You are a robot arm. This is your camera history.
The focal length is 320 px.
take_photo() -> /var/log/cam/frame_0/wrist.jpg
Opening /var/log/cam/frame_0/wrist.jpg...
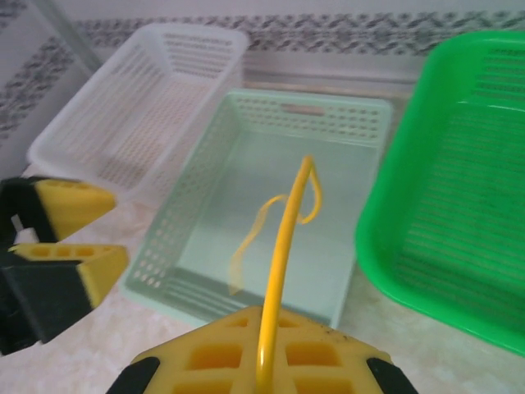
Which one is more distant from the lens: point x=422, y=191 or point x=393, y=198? point x=422, y=191
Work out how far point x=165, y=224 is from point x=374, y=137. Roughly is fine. 32 centimetres
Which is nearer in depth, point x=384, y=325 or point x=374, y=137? point x=384, y=325
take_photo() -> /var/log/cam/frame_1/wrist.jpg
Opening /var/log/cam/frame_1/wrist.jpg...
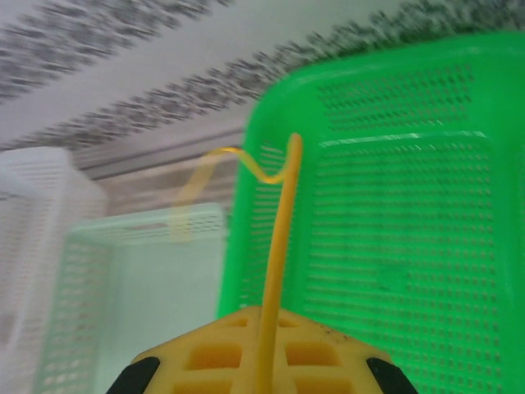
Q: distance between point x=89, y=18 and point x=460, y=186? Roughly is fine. 38 centimetres
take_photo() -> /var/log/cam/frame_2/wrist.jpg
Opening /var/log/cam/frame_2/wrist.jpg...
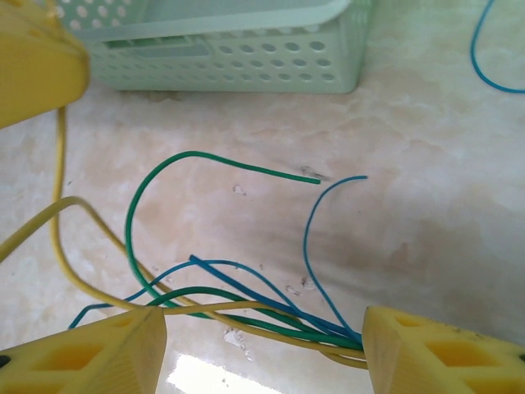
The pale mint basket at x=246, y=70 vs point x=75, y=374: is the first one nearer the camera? no
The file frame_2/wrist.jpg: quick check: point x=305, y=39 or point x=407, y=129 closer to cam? point x=305, y=39
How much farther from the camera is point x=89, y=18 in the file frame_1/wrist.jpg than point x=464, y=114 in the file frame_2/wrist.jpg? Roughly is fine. 11 centimetres
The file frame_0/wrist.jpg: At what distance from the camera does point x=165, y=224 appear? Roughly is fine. 43 centimetres
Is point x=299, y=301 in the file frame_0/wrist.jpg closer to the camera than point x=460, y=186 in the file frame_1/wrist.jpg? no
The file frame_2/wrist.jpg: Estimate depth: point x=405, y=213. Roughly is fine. 19 centimetres
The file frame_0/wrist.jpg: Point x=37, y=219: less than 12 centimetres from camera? no
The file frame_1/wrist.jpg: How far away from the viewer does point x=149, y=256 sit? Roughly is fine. 46 centimetres
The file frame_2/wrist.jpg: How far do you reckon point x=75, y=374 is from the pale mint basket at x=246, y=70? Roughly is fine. 20 centimetres
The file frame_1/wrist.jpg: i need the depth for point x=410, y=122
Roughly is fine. 33 centimetres
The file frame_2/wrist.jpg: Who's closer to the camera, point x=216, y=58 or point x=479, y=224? point x=479, y=224
